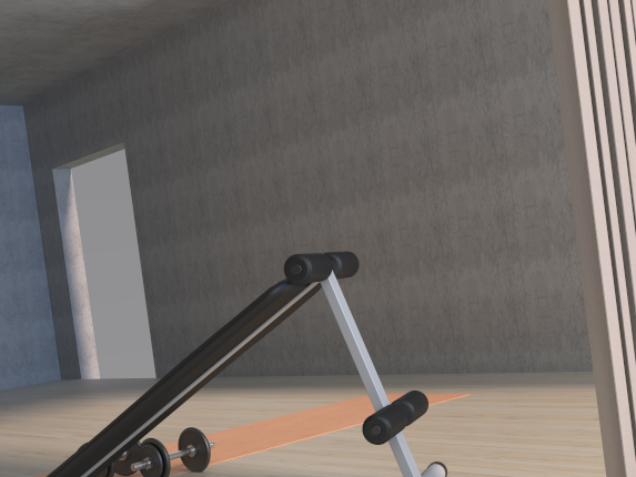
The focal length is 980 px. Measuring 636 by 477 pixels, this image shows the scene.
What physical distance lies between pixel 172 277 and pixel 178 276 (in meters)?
0.09

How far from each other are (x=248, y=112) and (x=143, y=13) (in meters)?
1.08

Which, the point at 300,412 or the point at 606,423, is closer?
the point at 606,423

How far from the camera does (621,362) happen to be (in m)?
1.23

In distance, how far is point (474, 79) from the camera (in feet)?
18.3

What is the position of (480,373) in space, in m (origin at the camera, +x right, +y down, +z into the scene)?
(0.95, 0.79, 5.70)

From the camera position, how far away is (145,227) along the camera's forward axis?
27.9 feet

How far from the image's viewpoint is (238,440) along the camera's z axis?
14.4 feet

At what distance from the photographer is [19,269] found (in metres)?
9.92

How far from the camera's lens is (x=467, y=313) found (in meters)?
5.74

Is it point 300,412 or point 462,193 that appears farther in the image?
point 462,193

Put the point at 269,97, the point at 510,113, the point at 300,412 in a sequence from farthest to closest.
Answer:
the point at 269,97 → the point at 510,113 → the point at 300,412

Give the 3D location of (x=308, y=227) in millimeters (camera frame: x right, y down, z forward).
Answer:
(-66, -70, 6823)

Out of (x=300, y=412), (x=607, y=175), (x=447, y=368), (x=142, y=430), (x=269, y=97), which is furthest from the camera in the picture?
(x=269, y=97)

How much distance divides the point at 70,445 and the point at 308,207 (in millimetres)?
2488

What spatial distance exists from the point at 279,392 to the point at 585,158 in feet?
16.6

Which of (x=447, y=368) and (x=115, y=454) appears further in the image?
(x=447, y=368)

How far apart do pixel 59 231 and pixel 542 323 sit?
19.2ft

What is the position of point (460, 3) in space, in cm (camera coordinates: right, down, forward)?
(81, -133, 562)

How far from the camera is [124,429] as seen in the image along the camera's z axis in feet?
9.56

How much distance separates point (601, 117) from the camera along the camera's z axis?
127cm

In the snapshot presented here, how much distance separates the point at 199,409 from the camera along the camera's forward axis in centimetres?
579

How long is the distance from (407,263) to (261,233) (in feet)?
4.98
